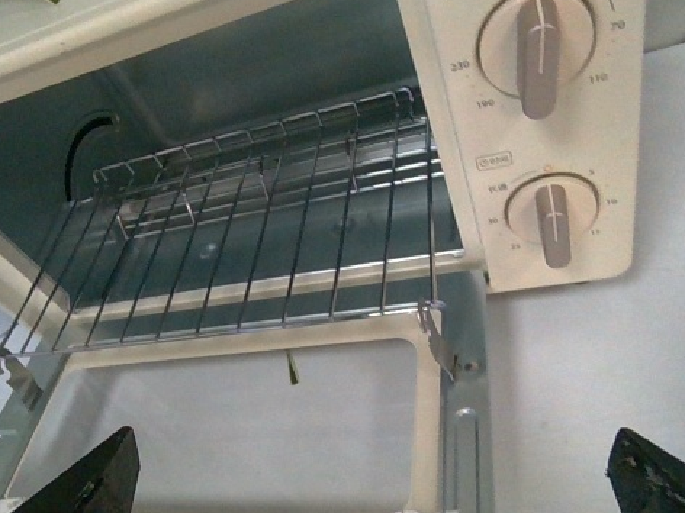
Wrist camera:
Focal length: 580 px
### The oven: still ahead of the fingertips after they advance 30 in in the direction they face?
No

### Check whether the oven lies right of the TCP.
No

